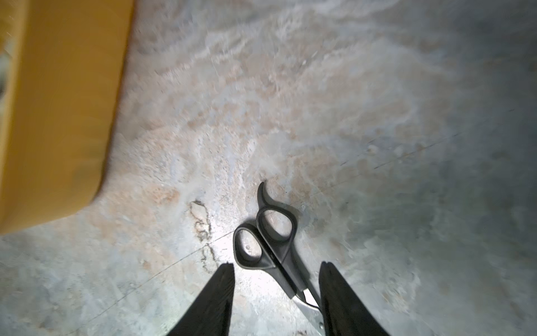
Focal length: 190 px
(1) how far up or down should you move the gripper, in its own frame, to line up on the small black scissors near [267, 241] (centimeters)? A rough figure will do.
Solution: down 2 cm
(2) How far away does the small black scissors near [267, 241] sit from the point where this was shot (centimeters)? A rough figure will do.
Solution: 14 cm
